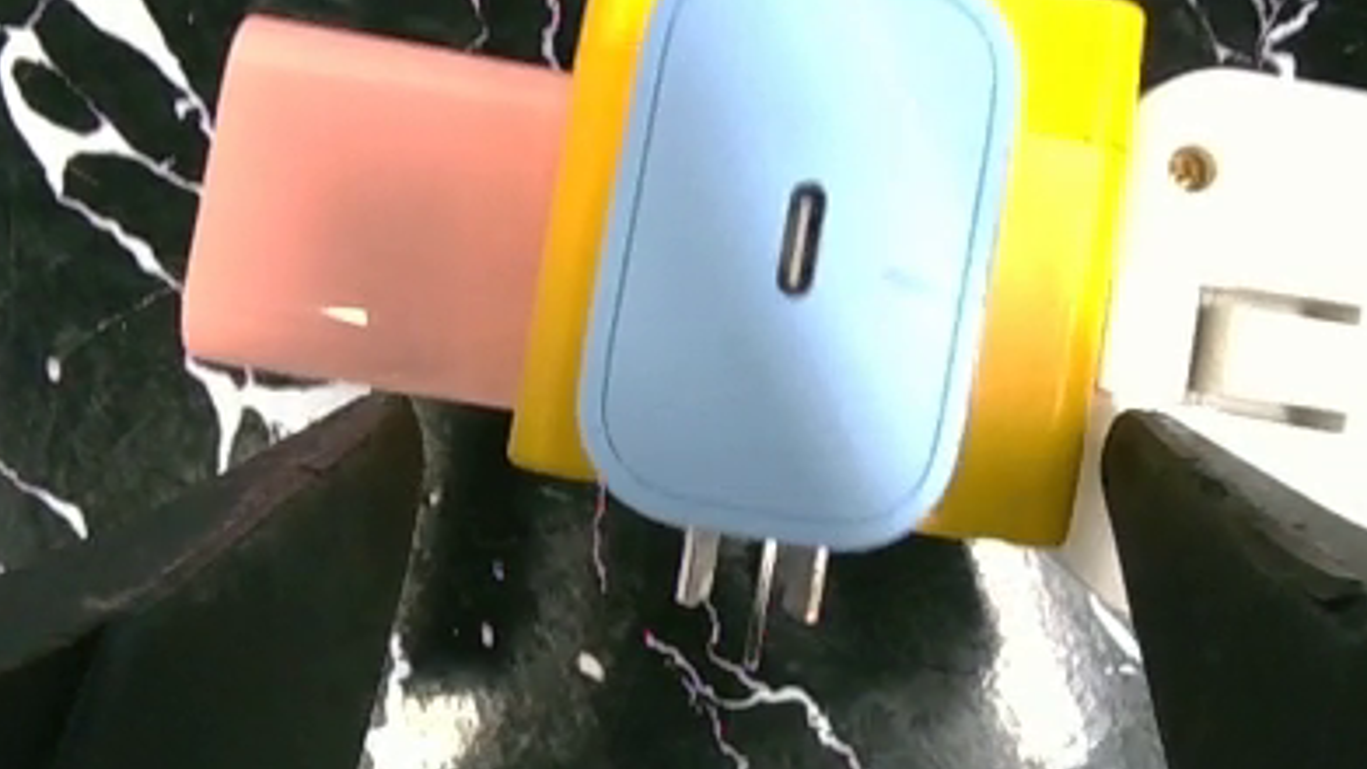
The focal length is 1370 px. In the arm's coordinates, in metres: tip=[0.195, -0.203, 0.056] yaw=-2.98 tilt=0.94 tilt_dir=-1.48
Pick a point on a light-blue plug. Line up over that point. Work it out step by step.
Light-blue plug: pixel (795, 249)
Going straight down, the gripper lands at: (763, 455)
Gap right in the image ≈ -0.003 m
Gap up in the image ≈ 0.018 m
Image right, in the arm's axes = (cos(yaw), sin(yaw)) = (cos(-2.98), sin(-2.98)) = (-0.987, -0.161)
Image up, in the arm's axes = (-sin(yaw), cos(yaw)) = (0.161, -0.987)
Move = gap right · image right + gap up · image up = -0.003 · (-0.987, -0.161) + 0.018 · (0.161, -0.987) = (0.006, -0.017) m
Goal = tip + move = (0.195, -0.203) + (0.006, -0.017) = (0.201, -0.220) m
Distance to move = √(0.006² + (-0.017)²) = 0.018 m
Lined up already (within 0.02 m)? 0.018 < 0.02, so yes
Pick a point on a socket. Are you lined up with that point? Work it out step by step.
Socket: pixel (1075, 270)
Going straight down, the gripper lands at: (763, 455)
Gap right in the image ≈ 0.031 m
Gap up in the image ≈ 0.020 m
Image right, in the arm's axes = (cos(yaw), sin(yaw)) = (cos(-2.98), sin(-2.98)) = (-0.987, -0.161)
Image up, in the arm's axes = (-sin(yaw), cos(yaw)) = (0.161, -0.987)
Move = gap right · image right + gap up · image up = 0.031 · (-0.987, -0.161) + 0.020 · (0.161, -0.987) = (-0.027, -0.025) m
Goal = tip + move = (0.195, -0.203) + (-0.027, -0.025) = (0.168, -0.228) m
Distance to move = √((-0.027)² + (-0.025)²) = 0.037 m
Lined up (within 0.02 m)? 0.037 ≥ 0.02, so no
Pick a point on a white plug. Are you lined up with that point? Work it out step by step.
White plug: pixel (1354, 305)
Going straight down, the gripper lands at: (763, 455)
Gap right in the image ≈ 0.068 m
Gap up in the image ≈ 0.017 m
Image right, in the arm's axes = (cos(yaw), sin(yaw)) = (cos(-2.98), sin(-2.98)) = (-0.987, -0.161)
Image up, in the arm's axes = (-sin(yaw), cos(yaw)) = (0.161, -0.987)
Move = gap right · image right + gap up · image up = 0.068 · (-0.987, -0.161) + 0.017 · (0.161, -0.987) = (-0.064, -0.028) m
Goal = tip + move = (0.195, -0.203) + (-0.064, -0.028) = (0.131, -0.231) m
Distance to move = √((-0.064)² + (-0.028)²) = 0.070 m
Lined up (within 0.02 m)? 0.070 ≥ 0.02, so no
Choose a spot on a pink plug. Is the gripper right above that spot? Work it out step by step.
Pink plug: pixel (361, 249)
Going straight down, the gripper lands at: (763, 455)
Gap right in the image ≈ -0.046 m
Gap up in the image ≈ 0.023 m
Image right, in the arm's axes = (cos(yaw), sin(yaw)) = (cos(-2.98), sin(-2.98)) = (-0.987, -0.161)
Image up, in the arm's axes = (-sin(yaw), cos(yaw)) = (0.161, -0.987)
Move = gap right · image right + gap up · image up = -0.046 · (-0.987, -0.161) + 0.023 · (0.161, -0.987) = (0.049, -0.015) m
Goal = tip + move = (0.195, -0.203) + (0.049, -0.015) = (0.244, -0.218) m
Distance to move = √(0.049² + (-0.015)²) = 0.051 m
Lined up (within 0.02 m)? 0.051 ≥ 0.02, so no
